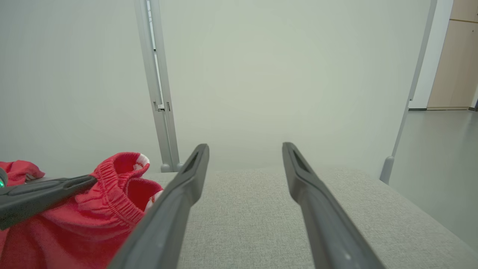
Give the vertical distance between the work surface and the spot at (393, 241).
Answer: The spot at (393, 241) is 0.0 centimetres above the work surface.
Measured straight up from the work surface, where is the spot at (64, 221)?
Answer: The spot at (64, 221) is 10.4 centimetres above the work surface.
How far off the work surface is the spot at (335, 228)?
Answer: The spot at (335, 228) is 19.0 centimetres above the work surface.
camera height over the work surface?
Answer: The camera is 23.7 centimetres above the work surface.
